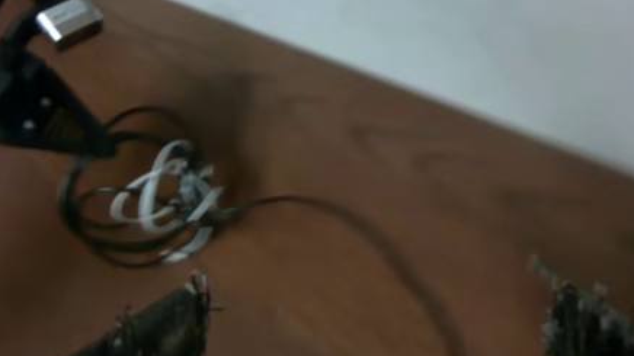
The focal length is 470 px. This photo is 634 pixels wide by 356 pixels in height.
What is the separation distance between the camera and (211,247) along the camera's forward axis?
0.52 metres

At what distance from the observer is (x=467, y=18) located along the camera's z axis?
0.50 meters

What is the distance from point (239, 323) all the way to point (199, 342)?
0.38 metres

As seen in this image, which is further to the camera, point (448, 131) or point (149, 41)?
point (149, 41)

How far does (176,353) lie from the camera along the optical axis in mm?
85

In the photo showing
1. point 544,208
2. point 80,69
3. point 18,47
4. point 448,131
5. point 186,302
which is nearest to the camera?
point 186,302

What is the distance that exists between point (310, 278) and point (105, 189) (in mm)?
276

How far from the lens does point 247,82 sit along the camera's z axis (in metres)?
0.68

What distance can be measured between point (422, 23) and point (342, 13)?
0.12m

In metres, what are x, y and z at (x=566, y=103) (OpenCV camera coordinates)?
(0.281, -0.083, 0.503)

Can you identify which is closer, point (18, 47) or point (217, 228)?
point (18, 47)

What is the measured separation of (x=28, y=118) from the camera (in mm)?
371

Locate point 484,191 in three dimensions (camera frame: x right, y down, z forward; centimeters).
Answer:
(18.5, 1.5, 50.5)

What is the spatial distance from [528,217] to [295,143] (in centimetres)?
28.5

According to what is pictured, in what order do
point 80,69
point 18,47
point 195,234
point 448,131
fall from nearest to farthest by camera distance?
point 18,47 < point 195,234 < point 448,131 < point 80,69

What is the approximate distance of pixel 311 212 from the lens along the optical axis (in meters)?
0.53

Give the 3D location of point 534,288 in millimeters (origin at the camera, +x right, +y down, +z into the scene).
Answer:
(207, 105, 431)

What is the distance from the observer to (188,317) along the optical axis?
91mm

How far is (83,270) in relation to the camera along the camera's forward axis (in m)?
0.53

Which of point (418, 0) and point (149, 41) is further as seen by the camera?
point (149, 41)

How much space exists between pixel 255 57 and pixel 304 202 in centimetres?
27.9

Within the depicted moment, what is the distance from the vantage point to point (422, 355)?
41.5 cm

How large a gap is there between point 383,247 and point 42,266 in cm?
36.8
